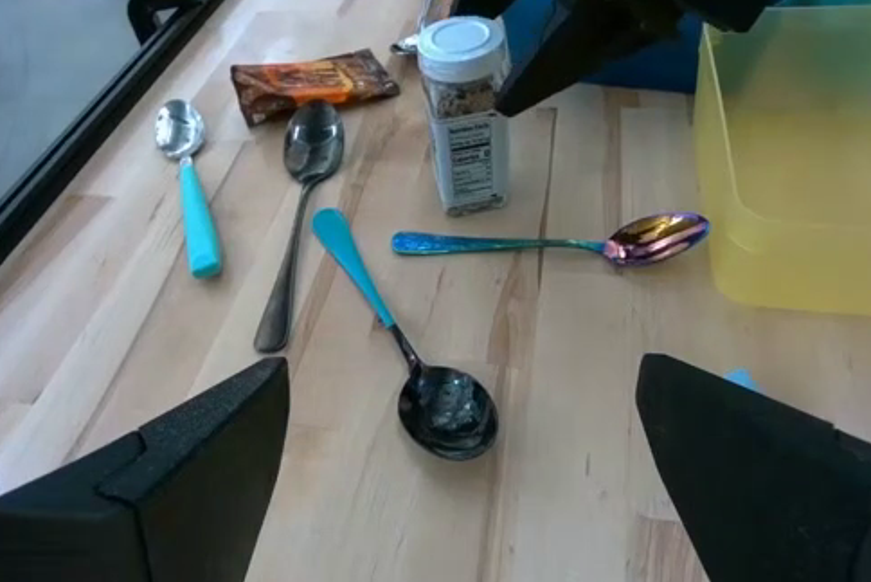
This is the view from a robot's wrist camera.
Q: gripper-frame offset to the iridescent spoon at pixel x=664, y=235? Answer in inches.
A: 4.9 in to the right; 1.2 in down; 8.1 in forward
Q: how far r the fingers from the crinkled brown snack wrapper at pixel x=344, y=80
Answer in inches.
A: ~16.0 in
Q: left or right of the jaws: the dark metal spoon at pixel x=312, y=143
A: Left
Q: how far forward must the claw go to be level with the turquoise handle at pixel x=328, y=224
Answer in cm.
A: ~26.4 cm
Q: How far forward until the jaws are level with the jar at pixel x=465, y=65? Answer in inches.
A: ~8.2 in
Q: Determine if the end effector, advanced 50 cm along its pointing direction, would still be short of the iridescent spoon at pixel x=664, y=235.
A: No
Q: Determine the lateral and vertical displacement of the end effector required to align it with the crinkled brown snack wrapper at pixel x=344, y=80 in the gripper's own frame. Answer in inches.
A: 2.6 in to the left; 1.8 in up
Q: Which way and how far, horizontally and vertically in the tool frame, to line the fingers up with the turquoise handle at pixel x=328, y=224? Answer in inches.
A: 2.5 in to the left; 1.6 in down
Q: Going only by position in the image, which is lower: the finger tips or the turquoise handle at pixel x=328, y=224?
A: The finger tips
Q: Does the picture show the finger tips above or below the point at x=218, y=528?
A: Above
